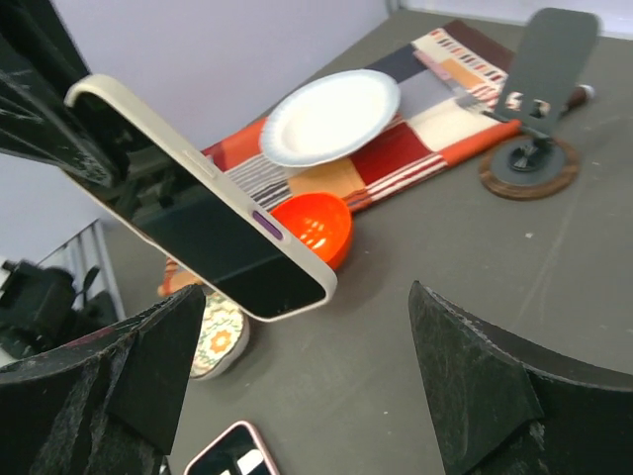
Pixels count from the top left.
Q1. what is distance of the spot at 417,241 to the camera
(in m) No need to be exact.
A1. The depth is 0.41 meters.

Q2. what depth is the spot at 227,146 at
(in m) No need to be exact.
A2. The camera is 0.67 meters from the spot at 227,146.

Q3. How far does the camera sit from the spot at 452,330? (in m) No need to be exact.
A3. That's 0.11 meters.

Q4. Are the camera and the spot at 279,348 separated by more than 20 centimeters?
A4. Yes

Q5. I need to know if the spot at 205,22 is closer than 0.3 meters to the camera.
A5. No

